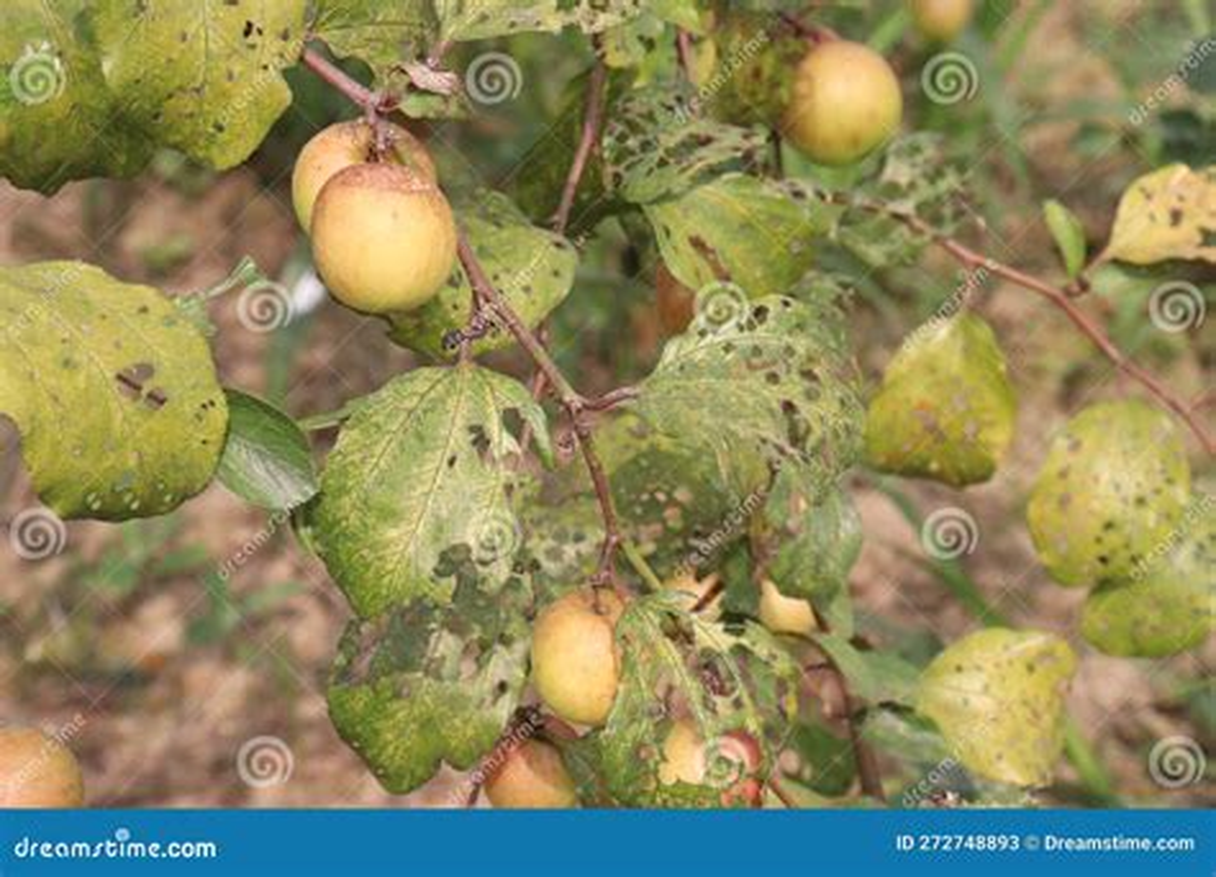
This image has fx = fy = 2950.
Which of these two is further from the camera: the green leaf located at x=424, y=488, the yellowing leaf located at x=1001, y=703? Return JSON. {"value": "yellowing leaf"}
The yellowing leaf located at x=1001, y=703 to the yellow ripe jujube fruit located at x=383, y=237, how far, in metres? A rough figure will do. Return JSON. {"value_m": 0.27}
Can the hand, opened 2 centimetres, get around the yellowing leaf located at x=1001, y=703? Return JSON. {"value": false}
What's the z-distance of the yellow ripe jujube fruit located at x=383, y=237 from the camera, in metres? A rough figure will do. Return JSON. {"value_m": 0.61}
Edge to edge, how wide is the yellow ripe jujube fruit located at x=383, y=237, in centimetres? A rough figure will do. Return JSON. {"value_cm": 3}
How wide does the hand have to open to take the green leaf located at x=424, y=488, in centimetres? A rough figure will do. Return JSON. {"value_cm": 4}
